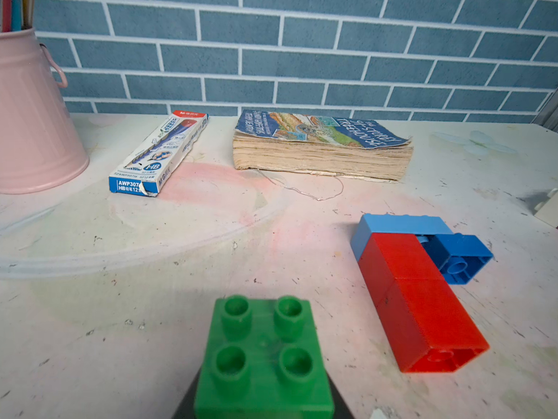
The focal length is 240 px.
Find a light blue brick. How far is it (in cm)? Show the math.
Position in the image: (140, 21)
Edges: (111, 19), (195, 25)
Size in the image = √((195 - 111)² + (25 - 19)²) = 84 px
Actual size ≈ 12.0 cm
Depth = focal length × actual size / size in the image = 240 × 12.0 / 84 = 34.3 cm
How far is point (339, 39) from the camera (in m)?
0.400
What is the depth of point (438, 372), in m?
0.139
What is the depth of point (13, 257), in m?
0.180
